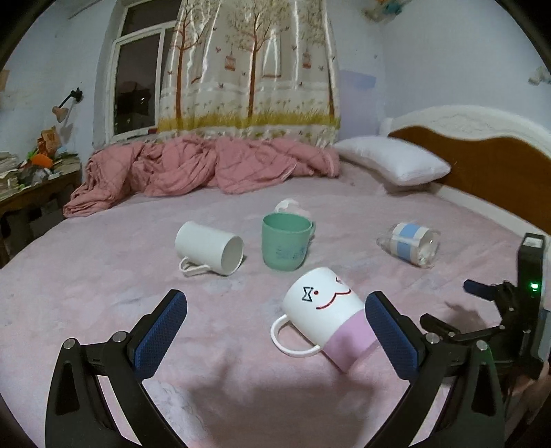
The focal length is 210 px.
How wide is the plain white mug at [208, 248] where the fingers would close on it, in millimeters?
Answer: roughly 79mm
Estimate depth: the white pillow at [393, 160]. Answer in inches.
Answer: I'd say 31.2in.
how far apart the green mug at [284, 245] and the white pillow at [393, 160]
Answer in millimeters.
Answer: They're about 744mm apart.
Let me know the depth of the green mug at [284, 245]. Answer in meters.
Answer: That's 0.356m.
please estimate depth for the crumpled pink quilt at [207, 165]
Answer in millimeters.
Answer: It's 967mm away.
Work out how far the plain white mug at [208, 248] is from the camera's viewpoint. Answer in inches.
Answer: Its depth is about 13.4in.
